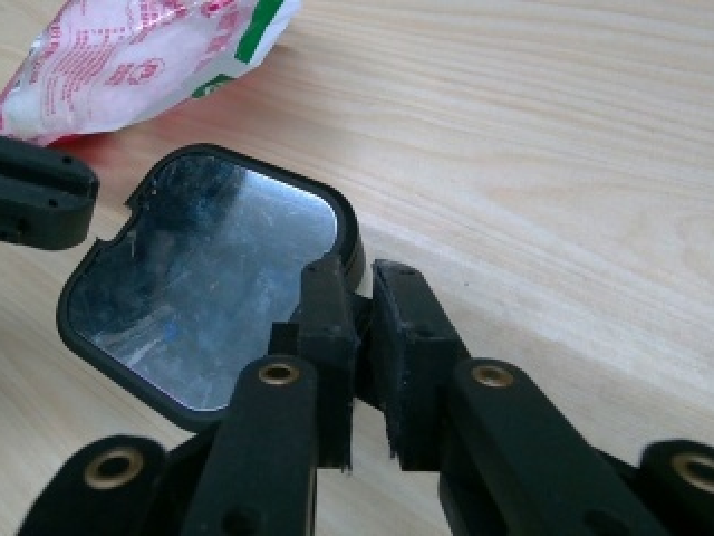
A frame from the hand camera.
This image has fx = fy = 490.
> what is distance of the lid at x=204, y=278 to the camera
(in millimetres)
In camera coordinates, the lid at x=204, y=278 has a depth of 111 millimetres.
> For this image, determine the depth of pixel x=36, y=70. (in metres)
From the lens, pixel x=36, y=70 is about 0.259 metres away.
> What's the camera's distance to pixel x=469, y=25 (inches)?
Pixel x=469, y=25 has a depth from the camera of 10.7 inches.
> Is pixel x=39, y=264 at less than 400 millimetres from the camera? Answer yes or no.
Yes
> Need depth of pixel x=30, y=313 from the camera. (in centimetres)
Looking through the camera, pixel x=30, y=313 is about 23.8 centimetres away.
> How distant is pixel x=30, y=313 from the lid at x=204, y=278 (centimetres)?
Pixel x=30, y=313 lies at a distance from the lid at x=204, y=278 of about 18.6 centimetres.
